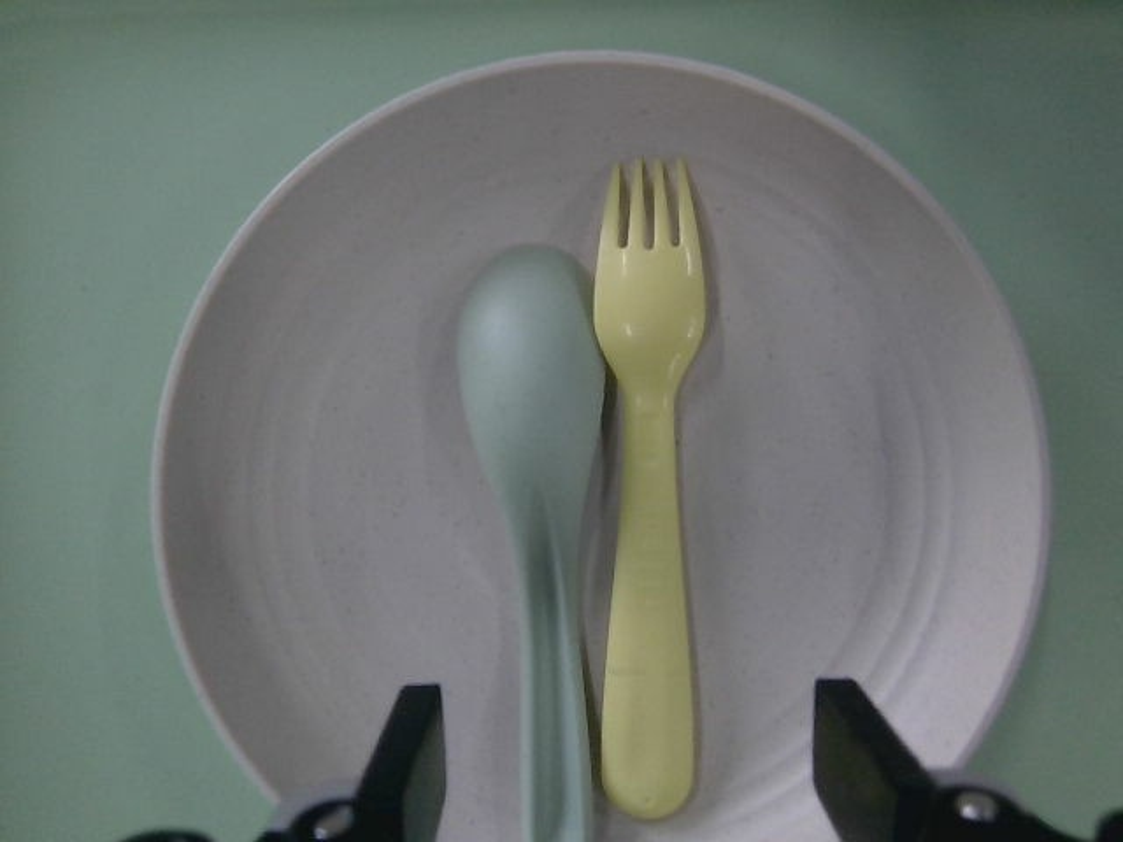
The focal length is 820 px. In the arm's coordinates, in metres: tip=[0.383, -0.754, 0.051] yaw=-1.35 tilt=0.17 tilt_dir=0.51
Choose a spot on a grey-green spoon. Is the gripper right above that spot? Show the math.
Grey-green spoon: at (536, 439)
Where the gripper would land: (624, 676)
Gap right in the picture: about -0.020 m
Gap up in the picture: about 0.057 m
Picture right, in the arm's axes = (cos(yaw), sin(yaw)) = (cos(-1.35), sin(-1.35)) = (0.219, -0.976)
Picture up, in the arm's axes = (-sin(yaw), cos(yaw)) = (0.976, 0.219)
Move = gap right * picture right + gap up * picture up = -0.020 * (0.219, -0.976) + 0.057 * (0.976, 0.219) = (0.051, 0.032) m
Goal = tip + move = (0.383, -0.754) + (0.051, 0.032) = (0.434, -0.722) m
Length of the move = sqrt(0.051^2 + 0.032^2) = 0.060 m
Lined up (within 0.02 m)? 0.060 >= 0.02, so no
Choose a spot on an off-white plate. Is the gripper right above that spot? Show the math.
Off-white plate: at (860, 455)
Where the gripper would land: (624, 676)
Gap right in the picture: about 0.060 m
Gap up in the picture: about 0.052 m
Picture right, in the arm's axes = (cos(yaw), sin(yaw)) = (cos(-1.35), sin(-1.35)) = (0.219, -0.976)
Picture up, in the arm's axes = (-sin(yaw), cos(yaw)) = (0.976, 0.219)
Move = gap right * picture right + gap up * picture up = 0.060 * (0.219, -0.976) + 0.052 * (0.976, 0.219) = (0.064, -0.047) m
Goal = tip + move = (0.383, -0.754) + (0.064, -0.047) = (0.447, -0.801) m
Length of the move = sqrt(0.064^2 + (-0.047)^2) = 0.079 m
Lined up (within 0.02 m)? 0.079 >= 0.02, so no
